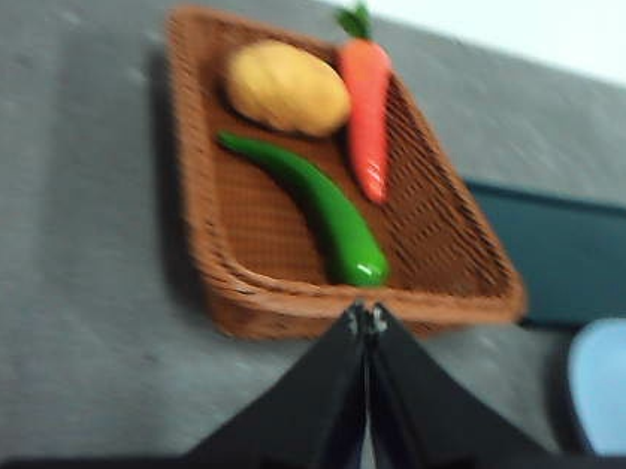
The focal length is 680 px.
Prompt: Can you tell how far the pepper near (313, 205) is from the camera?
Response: 426 mm.

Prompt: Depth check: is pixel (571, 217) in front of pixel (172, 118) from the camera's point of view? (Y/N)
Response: N.

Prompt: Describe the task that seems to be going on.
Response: The gripper seems to be picking or placing vegetables in a brown basket.

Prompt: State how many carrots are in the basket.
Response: One carrot

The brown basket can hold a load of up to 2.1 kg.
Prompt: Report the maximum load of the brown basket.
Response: 2.1 kg

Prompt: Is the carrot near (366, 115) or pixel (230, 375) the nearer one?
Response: Pixel (230, 375).

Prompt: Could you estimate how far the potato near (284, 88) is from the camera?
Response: 475 mm.

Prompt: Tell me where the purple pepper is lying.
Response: The pepper is green, not purple, and it is lying in the brown basket.

